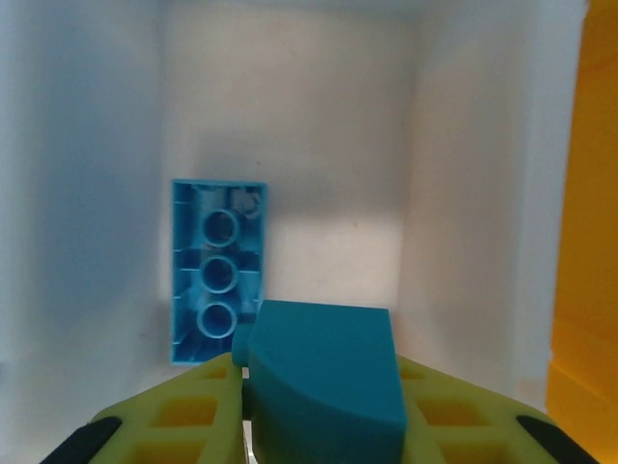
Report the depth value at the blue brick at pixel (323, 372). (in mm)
~66 mm
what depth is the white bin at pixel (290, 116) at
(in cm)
~14.8 cm
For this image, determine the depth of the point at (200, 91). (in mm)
~145 mm
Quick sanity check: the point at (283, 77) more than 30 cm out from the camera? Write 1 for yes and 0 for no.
0
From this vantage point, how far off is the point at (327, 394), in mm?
~62 mm
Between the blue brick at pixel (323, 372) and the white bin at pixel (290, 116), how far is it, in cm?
~10.9 cm
